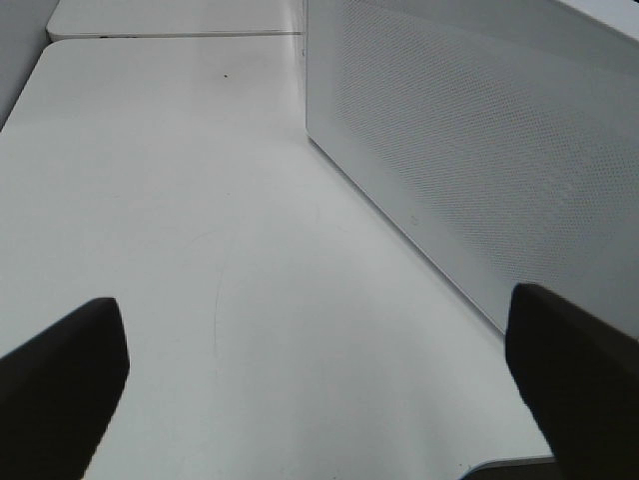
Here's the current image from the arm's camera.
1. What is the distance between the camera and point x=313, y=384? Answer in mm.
375 mm
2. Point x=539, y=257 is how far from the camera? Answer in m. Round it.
0.33 m
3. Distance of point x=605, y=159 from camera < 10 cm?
No
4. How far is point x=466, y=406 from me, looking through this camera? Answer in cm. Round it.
37 cm
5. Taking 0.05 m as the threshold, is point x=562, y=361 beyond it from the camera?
Yes
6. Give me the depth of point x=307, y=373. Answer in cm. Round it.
38 cm
